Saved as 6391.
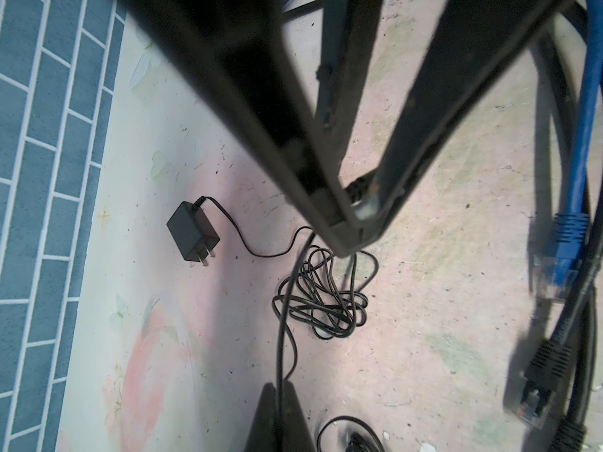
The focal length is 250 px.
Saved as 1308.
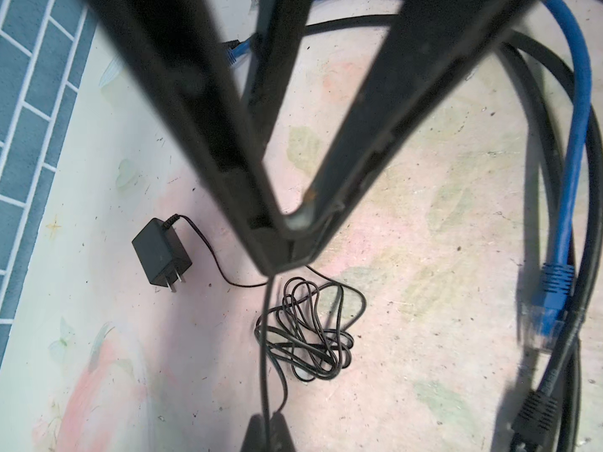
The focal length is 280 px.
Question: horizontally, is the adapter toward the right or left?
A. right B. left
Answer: B

